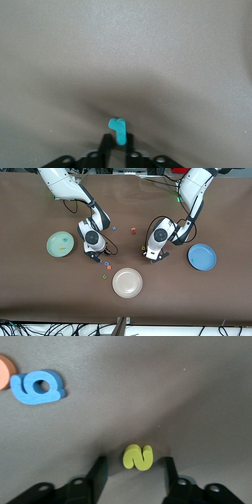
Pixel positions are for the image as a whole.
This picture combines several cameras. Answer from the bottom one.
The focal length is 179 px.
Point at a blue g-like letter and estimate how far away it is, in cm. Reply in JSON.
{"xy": [37, 386], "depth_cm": 13.2}
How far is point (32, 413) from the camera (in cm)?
14.2
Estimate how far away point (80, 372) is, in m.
0.14
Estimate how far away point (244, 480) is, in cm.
16.7
